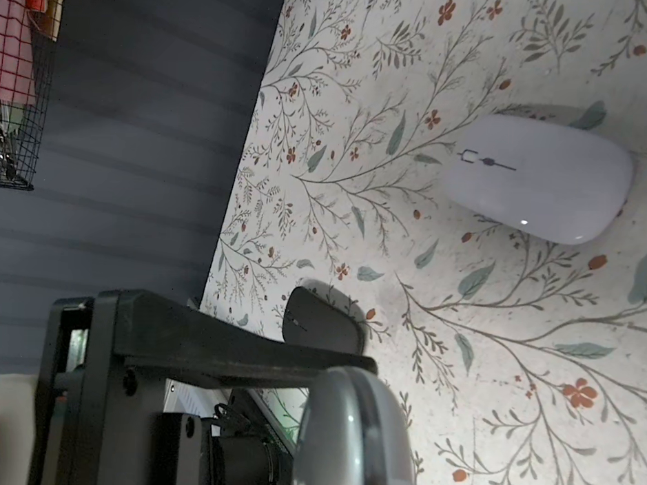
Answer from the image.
What is the depth value of the white mouse near [544, 178]? Report lengths in m. Return JSON.
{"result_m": 0.278}
Along the camera's optical axis, how much farther is point [103, 265] than point [561, 393]? Report lengths in m. Return JSON.
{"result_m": 0.341}
How far is the white mouse near [544, 178] away from point [103, 265]? Report lengths in m. Return JSON.
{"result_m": 0.544}
